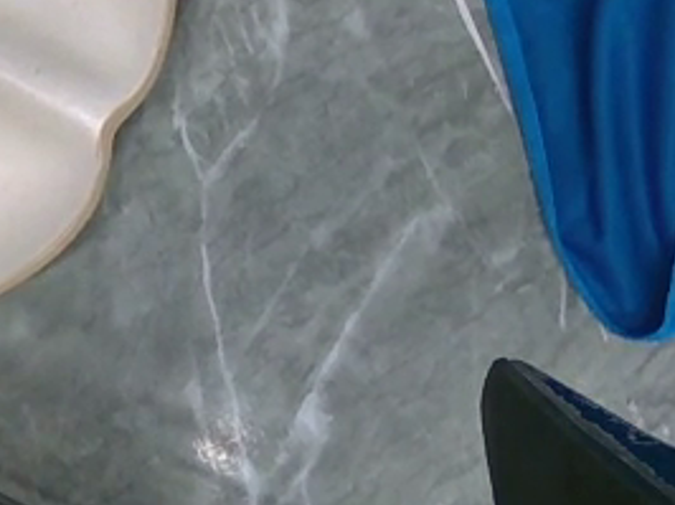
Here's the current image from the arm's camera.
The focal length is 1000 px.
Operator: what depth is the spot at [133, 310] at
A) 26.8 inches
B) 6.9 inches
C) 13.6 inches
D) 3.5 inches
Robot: C
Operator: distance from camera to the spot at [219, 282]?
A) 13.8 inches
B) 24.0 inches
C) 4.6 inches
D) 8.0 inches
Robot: A
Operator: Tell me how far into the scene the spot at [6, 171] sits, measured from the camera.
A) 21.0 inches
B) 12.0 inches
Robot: B
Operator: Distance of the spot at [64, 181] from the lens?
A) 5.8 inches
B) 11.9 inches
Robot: B
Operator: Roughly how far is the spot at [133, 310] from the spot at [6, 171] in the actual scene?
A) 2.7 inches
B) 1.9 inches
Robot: A
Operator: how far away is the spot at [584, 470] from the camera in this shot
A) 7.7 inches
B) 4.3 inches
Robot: B
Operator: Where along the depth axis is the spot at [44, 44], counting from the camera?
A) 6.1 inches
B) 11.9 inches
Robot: B
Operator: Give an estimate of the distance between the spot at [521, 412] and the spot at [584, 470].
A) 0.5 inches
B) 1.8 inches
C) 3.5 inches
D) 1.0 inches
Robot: D
